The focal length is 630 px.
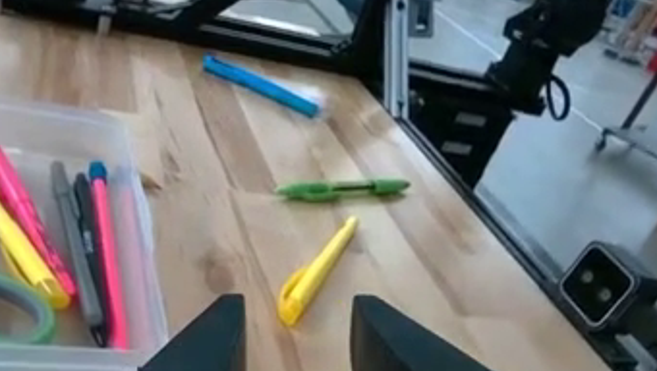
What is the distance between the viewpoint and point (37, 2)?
601 mm

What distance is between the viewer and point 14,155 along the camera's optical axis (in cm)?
37.8

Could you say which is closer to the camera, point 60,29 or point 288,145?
point 288,145

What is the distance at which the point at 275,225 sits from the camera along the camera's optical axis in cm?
42.4

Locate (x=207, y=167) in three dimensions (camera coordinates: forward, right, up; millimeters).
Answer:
(463, -91, 13)

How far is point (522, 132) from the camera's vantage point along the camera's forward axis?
3.830 metres

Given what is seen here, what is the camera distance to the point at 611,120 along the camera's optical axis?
13.157 feet

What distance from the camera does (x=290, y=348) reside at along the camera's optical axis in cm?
32.4

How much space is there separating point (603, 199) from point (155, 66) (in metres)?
3.107

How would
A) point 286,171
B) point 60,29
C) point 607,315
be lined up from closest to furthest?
point 607,315, point 286,171, point 60,29

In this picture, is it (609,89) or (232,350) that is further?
(609,89)

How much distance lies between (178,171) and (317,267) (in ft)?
0.433

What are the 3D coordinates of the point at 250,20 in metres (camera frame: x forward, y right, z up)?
(0.768, -0.098, 0.200)

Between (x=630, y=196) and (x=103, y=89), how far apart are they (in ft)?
11.253

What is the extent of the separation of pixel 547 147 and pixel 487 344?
139.06 inches

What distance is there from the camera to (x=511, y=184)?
305.9cm

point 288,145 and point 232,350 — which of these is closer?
point 232,350

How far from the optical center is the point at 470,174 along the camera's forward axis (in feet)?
2.969

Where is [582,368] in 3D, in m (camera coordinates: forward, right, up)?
(0.405, 0.157, -0.114)

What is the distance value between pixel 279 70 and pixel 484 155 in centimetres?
33.7

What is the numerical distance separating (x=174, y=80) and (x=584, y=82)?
14.143 ft

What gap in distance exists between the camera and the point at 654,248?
9.775 ft

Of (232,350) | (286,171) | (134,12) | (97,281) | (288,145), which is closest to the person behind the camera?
(232,350)
